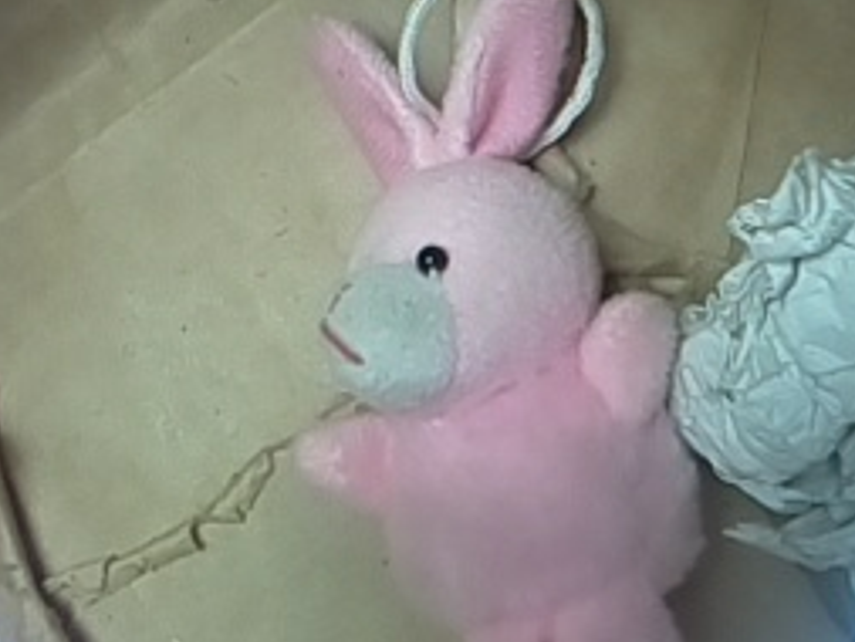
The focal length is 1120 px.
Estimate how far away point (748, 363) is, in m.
0.14
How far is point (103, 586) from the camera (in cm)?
17.8
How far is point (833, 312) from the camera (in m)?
0.13
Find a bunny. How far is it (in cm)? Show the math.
Location: (522, 464)
Edge pixels: (343, 386), (674, 340)
Span in the image = √((674 − 343)² + (386 − 340)²) = 334 px
Real span ≈ 4.3 cm
Distance = focal length × real span / span in the image = 1120 × 4.3 / 334 = 14.4 cm
